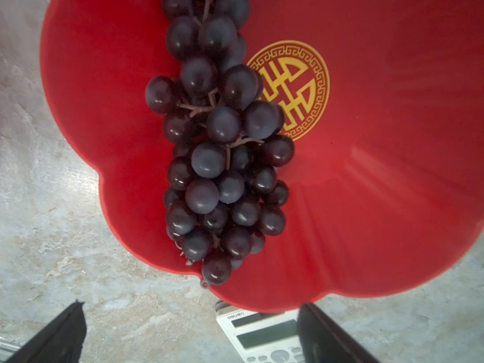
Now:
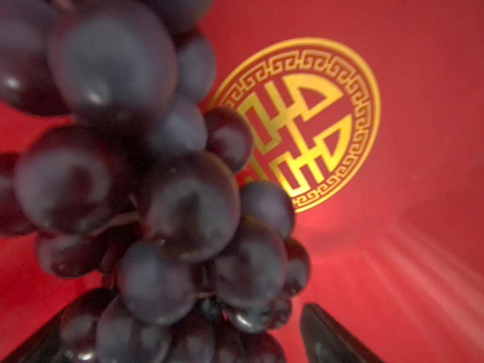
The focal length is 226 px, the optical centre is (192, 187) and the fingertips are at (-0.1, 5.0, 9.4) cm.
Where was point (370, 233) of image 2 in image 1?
[337, 159]
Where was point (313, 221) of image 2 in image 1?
[301, 148]
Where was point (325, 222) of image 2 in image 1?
[309, 150]
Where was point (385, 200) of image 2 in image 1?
[342, 134]
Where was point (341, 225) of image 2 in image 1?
[319, 152]
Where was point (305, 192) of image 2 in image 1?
[294, 127]
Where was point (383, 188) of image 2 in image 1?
[339, 125]
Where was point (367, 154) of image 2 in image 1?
[327, 102]
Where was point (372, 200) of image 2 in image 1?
[334, 134]
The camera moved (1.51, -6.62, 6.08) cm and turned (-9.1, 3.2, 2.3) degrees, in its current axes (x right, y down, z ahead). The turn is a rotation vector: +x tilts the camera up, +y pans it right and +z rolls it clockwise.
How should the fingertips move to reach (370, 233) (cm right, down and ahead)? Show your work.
In image 1: (337, 159)
Lens distortion: small
With the camera's turn undone = (337, 159) rotated by (9.1, -3.2, -2.3) degrees = (322, 117)
Parallax in y = 117 - 233 = -116 px
Pixels from centre = 117 - 187 = -70 px
Depth = (focal length · move down - pixels from centre · move ahead) / parallax = (226 · (-6.62) - (-70) · 6.08) / (-116) = (-1496.12 - (-425.6)) / (-116) = -1070.52 / (-116) = 9.2 cm
Right of the camera = (x - centre x) · depth / focal length = (370 - 192) · 9.2 / 226 = 7.2 cm
Down from the camera = (y - centre y) · depth / focal length = (233 - 187) · 9.2 / 226 = 1.9 cm
Offset = (right, down, depth) - fingertips = (7.2, 1.9, 9.2) - (-0.1, 5.0, 9.4) = (7.3, -3.1, -0.2) cm
Would the fingertips close on that exact spot? no
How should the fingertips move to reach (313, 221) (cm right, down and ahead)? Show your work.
In image 1: (301, 148)
Lens distortion: small
With the camera's turn undone = (301, 148) rotated by (9.1, -3.2, -2.3) degrees = (288, 107)
Parallax in y = 107 - 221 = -114 px
Pixels from centre = 107 - 187 = -80 px
Depth = (focal length · move down - pixels from centre · move ahead) / parallax = (226 · (-6.62) - (-80) · 6.08) / (-114) = (-1496.12 - (-486.4)) / (-114) = -1009.72 / (-114) = 8.9 cm
Right of the camera = (x - centre x) · depth / focal length = (313 - 192) · 8.9 / 226 = 4.8 cm
Down from the camera = (y - centre y) · depth / focal length = (221 - 187) · 8.9 / 226 = 1.3 cm
Offset = (right, down, depth) - fingertips = (4.8, 1.3, 8.9) - (-0.1, 5.0, 9.4) = (4.9, -3.7, -0.5) cm
Would the fingertips close on that exact spot? no
